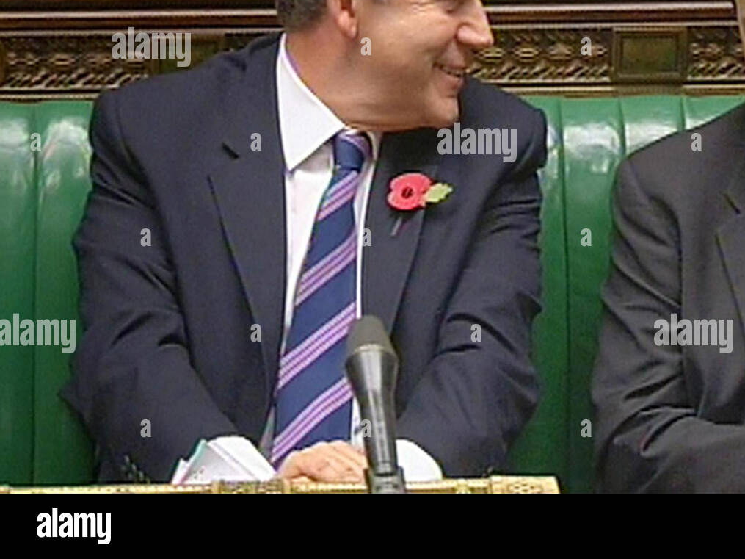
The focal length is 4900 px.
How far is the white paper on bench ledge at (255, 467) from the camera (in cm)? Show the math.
Edges: (176, 466), (438, 464)
True size ≈ 26.2 cm
Size in the image = √((438 − 176)² + (466 − 464)²) = 262 px
Depth = focal length × true size ÷ size in the image = 4900 × 26.2 ÷ 262 = 490.0 cm
